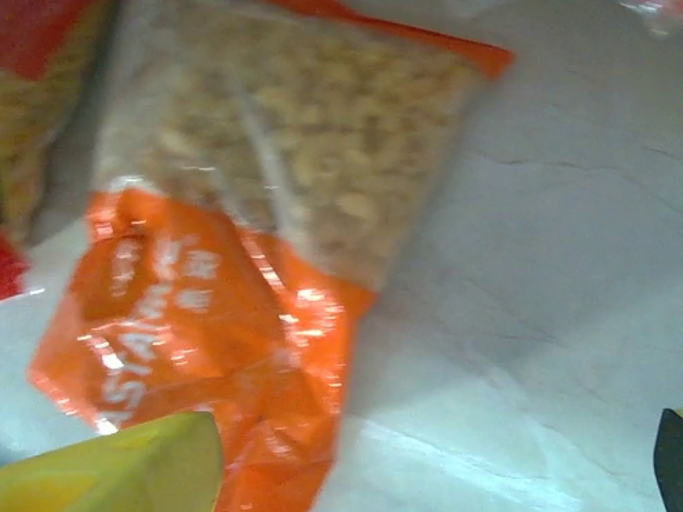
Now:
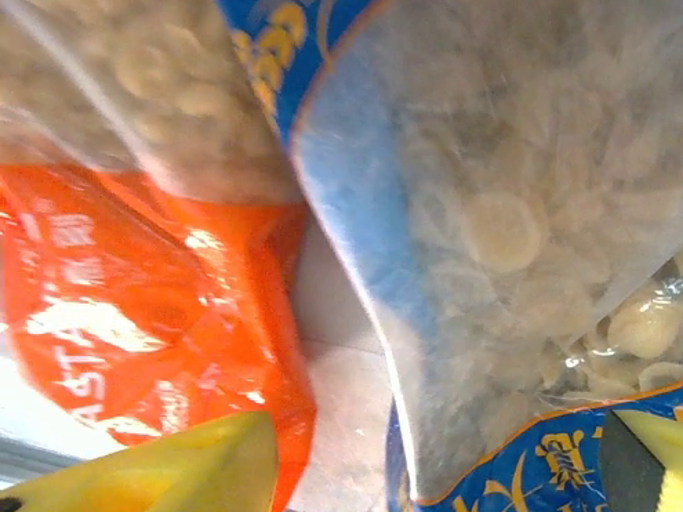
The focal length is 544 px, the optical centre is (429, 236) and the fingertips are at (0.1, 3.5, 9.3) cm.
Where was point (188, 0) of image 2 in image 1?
[369, 135]
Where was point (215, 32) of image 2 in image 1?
[386, 163]
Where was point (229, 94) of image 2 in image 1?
[379, 208]
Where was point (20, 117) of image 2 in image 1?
[200, 169]
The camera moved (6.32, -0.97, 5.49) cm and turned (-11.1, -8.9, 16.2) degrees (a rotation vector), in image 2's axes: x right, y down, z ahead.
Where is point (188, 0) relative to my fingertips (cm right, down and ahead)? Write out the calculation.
In image 1: (369, 135)
Lens distortion: small
With the camera's turn undone = (369, 135) rotated by (11.1, 8.9, -16.2) degrees = (410, 33)
Shift in x = 410 − 188 = 222 px
Pixels from centre = 410 − 429 = -19 px
Depth = (focal length × move right − pixels from centre × move ahead) / shift = (544 × 6.32 − (-19) × 5.49) / 222 = (3438.08 − (-104.31)) / 222 = 3542.39 / 222 = 16.0 cm
Right of the camera = (x − centre x) × depth / focal length = (188 − 429) × 16.0 / 544 = -7.1 cm
Down from the camera = (y − centre y) × depth / focal length = (0 − 236) × 16.0 / 544 = -6.9 cm
Offset = (right, down, depth) − fingertips = (-7.1, -6.9, 16.0) − (0.1, 3.5, 9.3) = (-7.2, -10.4, 6.7) cm
Between the fingers? no
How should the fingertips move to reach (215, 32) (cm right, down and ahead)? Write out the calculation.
In image 1: (386, 163)
Lens distortion: small
With the camera's turn undone = (386, 163) rotated by (11.1, 8.9, -16.2) degrees = (435, 57)
Shift in x = 435 − 215 = 220 px
Pixels from centre = 435 − 429 = 6 px
Depth = (focal length × move right − pixels from centre × move ahead) / shift = (544 × 6.32 − 6 × 5.49) / 220 = (3438.08 − 32.94) / 220 = 3405.14 / 220 = 15.5 cm
Right of the camera = (x − centre x) × depth / focal length = (215 − 429) × 15.5 / 544 = -6.1 cm
Down from the camera = (y − centre y) × depth / focal length = (32 − 236) × 15.5 / 544 = -5.8 cm
Offset = (right, down, depth) − fingertips = (-6.1, -5.8, 15.5) − (0.1, 3.5, 9.3) = (-6.2, -9.3, 6.2) cm
Between the fingers? no
